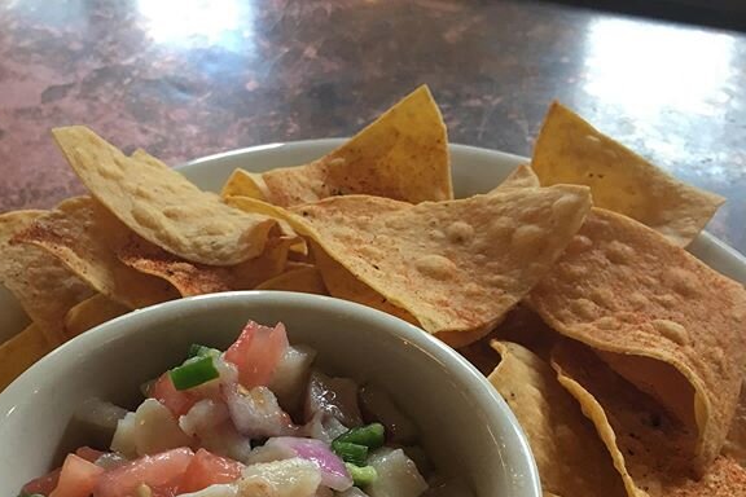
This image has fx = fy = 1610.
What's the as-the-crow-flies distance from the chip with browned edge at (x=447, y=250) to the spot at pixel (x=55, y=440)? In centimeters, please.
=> I get 9 centimeters.
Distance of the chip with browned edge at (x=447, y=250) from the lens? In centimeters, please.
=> About 33 centimeters.
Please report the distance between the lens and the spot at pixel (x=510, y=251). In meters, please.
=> 0.33 meters, roughly.
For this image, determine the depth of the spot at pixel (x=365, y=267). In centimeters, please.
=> It's roughly 32 centimeters from the lens.
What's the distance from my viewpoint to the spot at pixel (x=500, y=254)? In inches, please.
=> 13 inches.
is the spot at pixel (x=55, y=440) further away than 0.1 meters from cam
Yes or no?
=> Yes
